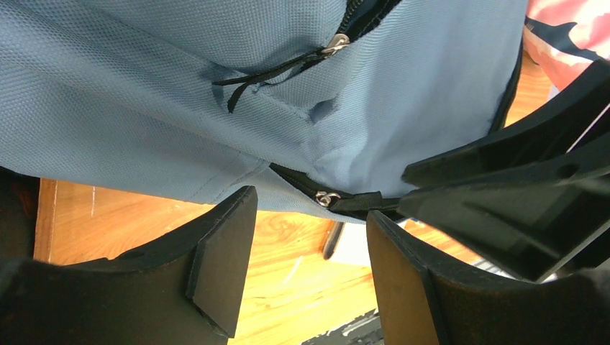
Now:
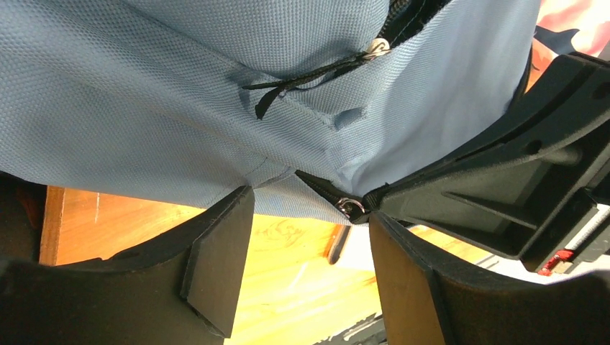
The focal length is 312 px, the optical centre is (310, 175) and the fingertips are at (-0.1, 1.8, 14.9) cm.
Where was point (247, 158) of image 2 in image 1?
[222, 152]
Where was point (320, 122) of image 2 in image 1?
[296, 116]
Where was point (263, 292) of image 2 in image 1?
[258, 286]
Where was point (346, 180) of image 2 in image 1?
[325, 173]
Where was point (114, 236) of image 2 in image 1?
[110, 229]
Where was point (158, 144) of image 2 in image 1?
[137, 140]
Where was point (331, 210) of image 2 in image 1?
[311, 204]
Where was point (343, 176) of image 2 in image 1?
[321, 169]
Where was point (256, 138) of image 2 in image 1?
[231, 133]
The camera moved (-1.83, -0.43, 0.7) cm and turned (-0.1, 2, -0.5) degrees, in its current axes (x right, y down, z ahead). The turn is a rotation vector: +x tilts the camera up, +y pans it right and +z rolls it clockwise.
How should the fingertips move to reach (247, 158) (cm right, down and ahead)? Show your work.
In image 1: (222, 152)
Lens distortion: small
Corrected for the turn = (222, 152) rotated by (0.1, -2, 0.5) degrees = (210, 150)
Shift in x = 210 − 247 = -37 px
Pixels from centre = 210 − 310 = -100 px
Depth = (focal length × move right − pixels from centre × move ahead) ÷ shift = (312 × (-1.83) − (-100) × 0.7) ÷ (-37) = (-570.96 − (-70)) ÷ (-37) = -500.96 ÷ (-37) = 13.5 cm
Right of the camera = (x − centre x) × depth ÷ focal length = (247 − 310) × 13.5 ÷ 312 = -2.7 cm
Down from the camera = (y − centre y) × depth ÷ focal length = (158 − 175) × 13.5 ÷ 312 = -0.7 cm
From the fingertips = (right, down, depth) − fingertips = (-2.7, -0.7, 13.5) − (-0.1, 1.8, 14.9) = (-2.6, -2.5, -1.4) cm
If I closed now, would that point be between the fingertips? no
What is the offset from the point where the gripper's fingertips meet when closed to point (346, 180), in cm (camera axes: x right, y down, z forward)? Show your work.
In image 1: (325, 173)
Lens distortion: small
Corrected for the turn = (325, 173) rotated by (0.1, -2, 0.5) degrees = (314, 173)
Shift in x = 314 − 346 = -32 px
Pixels from centre = 314 − 310 = 4 px
Depth = (focal length × move right − pixels from centre × move ahead) ÷ shift = (312 × (-1.83) − 4 × 0.7) ÷ (-32) = (-570.96 − 2.8) ÷ (-32) = -573.76 ÷ (-32) = 17.9 cm
Right of the camera = (x − centre x) × depth ÷ focal length = (346 − 310) × 17.9 ÷ 312 = 2.1 cm
Down from the camera = (y − centre y) × depth ÷ focal length = (180 − 175) × 17.9 ÷ 312 = 0.3 cm
From the fingertips = (right, down, depth) − fingertips = (2.1, 0.3, 17.9) − (-0.1, 1.8, 14.9) = (2.2, -1.5, 3.0) cm
If I closed now, would that point be between the fingertips? no
